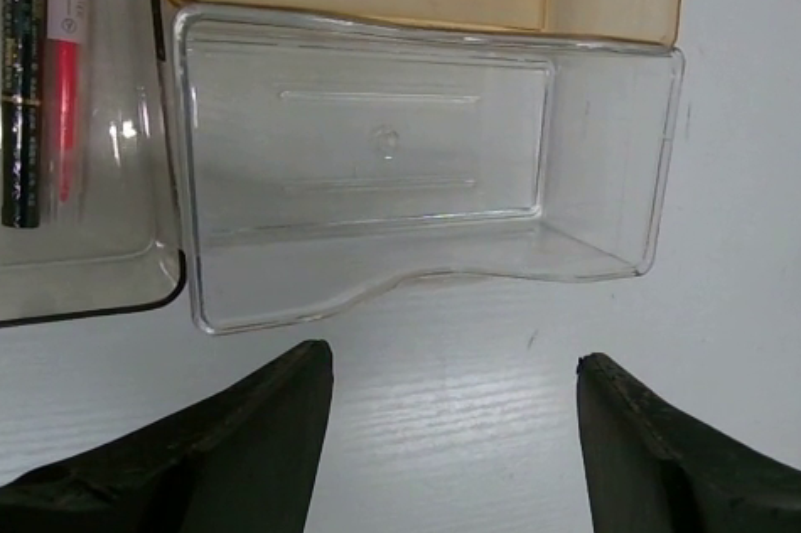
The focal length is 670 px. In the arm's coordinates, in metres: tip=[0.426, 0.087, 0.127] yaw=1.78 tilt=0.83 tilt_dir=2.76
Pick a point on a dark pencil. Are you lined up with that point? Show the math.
Dark pencil: at (21, 46)
Going straight down, the gripper lands at: (303, 273)
Error right in the image ≈ -0.079 m
Error up in the image ≈ 0.074 m
Image right, in the arm's axes = (cos(yaw), sin(yaw)) = (cos(1.78), sin(1.78)) = (-0.208, 0.978)
Image up, in the arm's axes = (-sin(yaw), cos(yaw)) = (-0.978, -0.208)
Move = error right × image right + error up × image up = -0.079 × (-0.208, 0.978) + 0.074 × (-0.978, -0.208) = (-0.056, -0.093) m
New position = tip + move = (0.426, 0.087) + (-0.056, -0.093) = (0.370, -0.006) m
Length of the move = √((-0.056)² + (-0.093)²) = 0.109 m
Lined up (within 0.02 m)? 0.109 ≥ 0.02, so no
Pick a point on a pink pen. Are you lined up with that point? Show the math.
Pink pen: at (63, 63)
Going straight down, the gripper lands at: (303, 273)
Error right in the image ≈ -0.070 m
Error up in the image ≈ 0.070 m
Image right, in the arm's axes = (cos(yaw), sin(yaw)) = (cos(1.78), sin(1.78)) = (-0.208, 0.978)
Image up, in the arm's axes = (-sin(yaw), cos(yaw)) = (-0.978, -0.208)
Move = error right × image right + error up × image up = -0.070 × (-0.208, 0.978) + 0.070 × (-0.978, -0.208) = (-0.054, -0.083) m
New position = tip + move = (0.426, 0.087) + (-0.054, -0.083) = (0.372, 0.004) m
Length of the move = √((-0.054)² + (-0.083)²) = 0.099 m
Lined up (within 0.02 m)? 0.099 ≥ 0.02, so no
